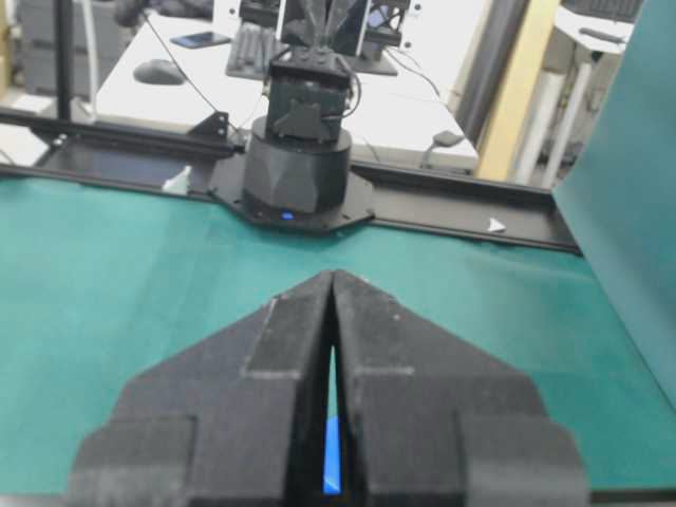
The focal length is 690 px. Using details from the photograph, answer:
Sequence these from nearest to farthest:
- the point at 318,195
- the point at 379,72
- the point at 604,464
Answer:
the point at 604,464, the point at 318,195, the point at 379,72

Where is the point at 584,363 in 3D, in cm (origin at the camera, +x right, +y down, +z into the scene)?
(21.6, 8.6, 59.1)

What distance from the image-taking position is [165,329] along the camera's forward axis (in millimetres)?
537

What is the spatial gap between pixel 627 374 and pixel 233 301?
0.343m

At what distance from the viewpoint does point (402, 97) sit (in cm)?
128.0

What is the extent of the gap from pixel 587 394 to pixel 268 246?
318 millimetres

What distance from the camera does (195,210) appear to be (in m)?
0.715

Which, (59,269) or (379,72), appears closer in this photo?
(59,269)

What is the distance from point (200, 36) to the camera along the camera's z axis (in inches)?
55.82

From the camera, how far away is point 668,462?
1.652ft

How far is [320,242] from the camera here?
2.293 feet

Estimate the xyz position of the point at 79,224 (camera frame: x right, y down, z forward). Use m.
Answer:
(-0.243, -0.037, 0.657)

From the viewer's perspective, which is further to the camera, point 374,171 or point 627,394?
point 374,171

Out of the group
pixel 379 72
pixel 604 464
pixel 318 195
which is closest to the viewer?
pixel 604 464

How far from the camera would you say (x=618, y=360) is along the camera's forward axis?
604 millimetres

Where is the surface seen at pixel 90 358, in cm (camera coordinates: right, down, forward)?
(-17.5, 6.9, 49.5)

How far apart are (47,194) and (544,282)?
20.33 inches

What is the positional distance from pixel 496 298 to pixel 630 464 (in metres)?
0.208

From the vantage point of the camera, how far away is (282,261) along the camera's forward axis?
2.140 ft

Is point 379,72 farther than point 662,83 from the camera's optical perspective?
Yes

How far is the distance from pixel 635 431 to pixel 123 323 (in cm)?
40.4

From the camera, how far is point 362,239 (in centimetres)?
71.8

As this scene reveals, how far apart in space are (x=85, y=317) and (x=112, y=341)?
0.039 m
